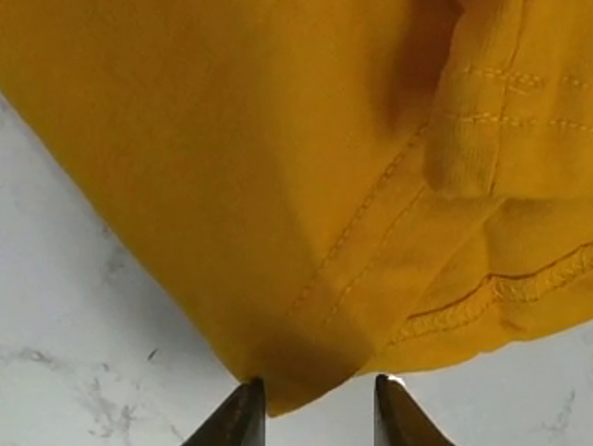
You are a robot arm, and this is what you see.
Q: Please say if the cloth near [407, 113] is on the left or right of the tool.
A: right
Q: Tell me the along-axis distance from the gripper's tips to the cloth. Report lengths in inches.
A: 0.6 in
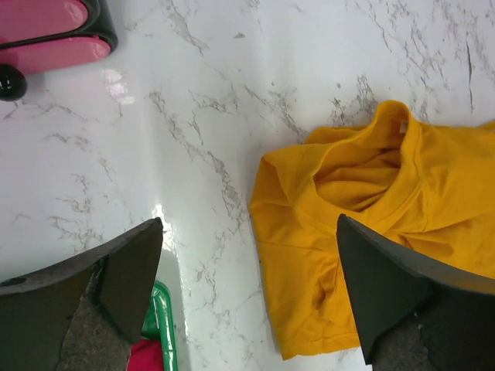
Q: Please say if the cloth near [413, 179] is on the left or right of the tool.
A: right
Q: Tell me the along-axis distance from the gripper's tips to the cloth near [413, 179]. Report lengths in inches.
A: 4.5 in
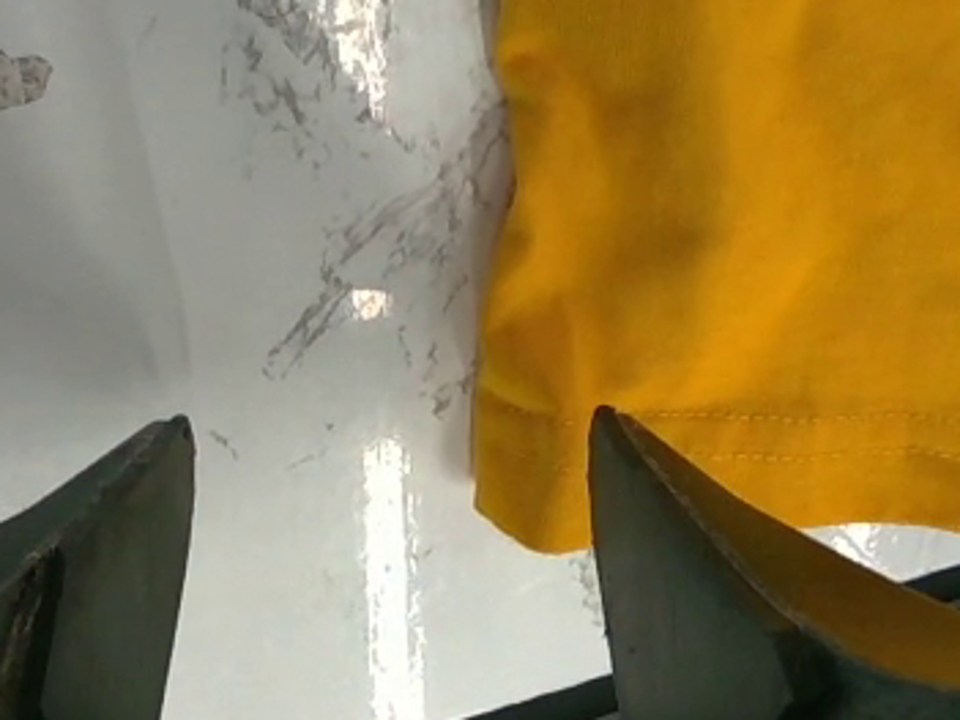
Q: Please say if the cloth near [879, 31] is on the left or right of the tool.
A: right
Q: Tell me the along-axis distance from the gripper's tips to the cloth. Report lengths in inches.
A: 1.7 in
